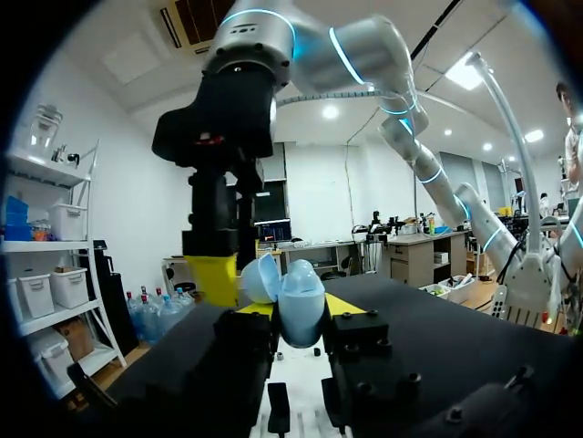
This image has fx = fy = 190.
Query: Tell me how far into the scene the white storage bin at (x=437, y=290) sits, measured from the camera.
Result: 1364 mm
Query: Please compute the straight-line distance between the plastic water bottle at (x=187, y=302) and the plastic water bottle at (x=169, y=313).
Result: 262 mm
